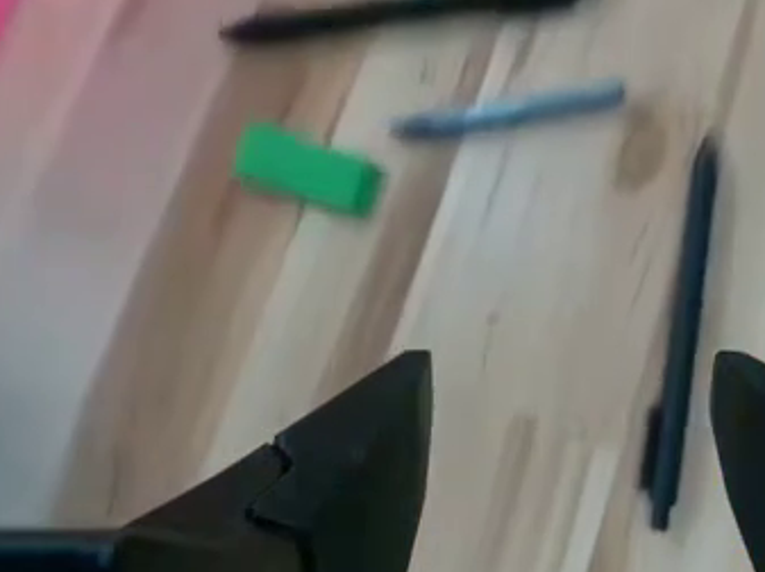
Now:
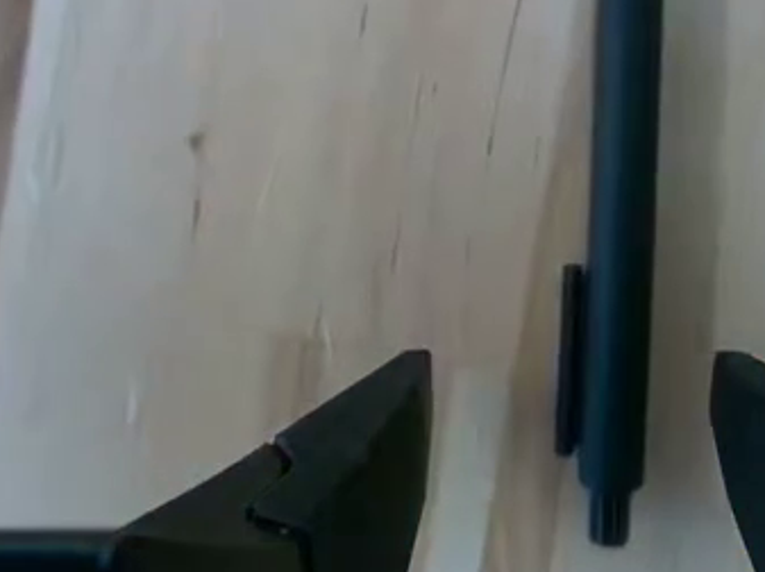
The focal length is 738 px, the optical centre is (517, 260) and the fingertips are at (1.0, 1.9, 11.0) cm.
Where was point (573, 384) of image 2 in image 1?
[651, 448]
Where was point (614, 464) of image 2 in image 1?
[667, 488]
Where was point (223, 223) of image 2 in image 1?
[498, 360]
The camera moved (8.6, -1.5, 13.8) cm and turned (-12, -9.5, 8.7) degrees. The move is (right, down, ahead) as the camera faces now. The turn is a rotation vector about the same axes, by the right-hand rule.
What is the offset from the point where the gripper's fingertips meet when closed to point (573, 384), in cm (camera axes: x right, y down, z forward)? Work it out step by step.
Same point in image 1: (651, 448)
Lens distortion: small
With the camera's turn undone = (651, 448) rotated by (12, 9.5, -8.7) degrees = (793, 263)
Parallax in x = 793 - 573 = 220 px
Pixels from centre = 793 - 517 = 276 px
Depth = (focal length * move right - pixels from centre * move ahead) / parallax = (738 * 8.6 - 276 * 13.8) / 220 = (6346.8 - 3808.8) / 220 = 2538 / 220 = 11.5 cm
Right of the camera = (x - centre x) * depth / focal length = (573 - 517) * 11.5 / 738 = 0.9 cm
Down from the camera = (y - centre y) * depth / focal length = (384 - 260) * 11.5 / 738 = 1.9 cm
Offset = (right, down, depth) - fingertips = (0.9, 1.9, 11.5) - (1.0, 1.9, 11.0) = (-0.1, 0.0, 0.5) cm
Between the fingers? maybe
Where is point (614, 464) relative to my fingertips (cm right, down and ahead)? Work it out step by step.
Same point in image 1: (667, 488)
Lens distortion: small
With the camera's turn undone = (667, 488) rotated by (12, 9.5, -8.7) degrees = (814, 300)
Parallax in x = 814 - 614 = 200 px
Pixels from centre = 814 - 517 = 297 px
Depth = (focal length * move right - pixels from centre * move ahead) / parallax = (738 * 8.6 - 297 * 13.8) / 200 = (6346.8 - 4098.6) / 200 = 2248.2 / 200 = 11.2 cm
Right of the camera = (x - centre x) * depth / focal length = (614 - 517) * 11.2 / 738 = 1.5 cm
Down from the camera = (y - centre y) * depth / focal length = (464 - 260) * 11.2 / 738 = 3.1 cm
Offset = (right, down, depth) - fingertips = (1.5, 3.1, 11.2) - (1.0, 1.9, 11.0) = (0.5, 1.2, 0.2) cm
Between the fingers? maybe
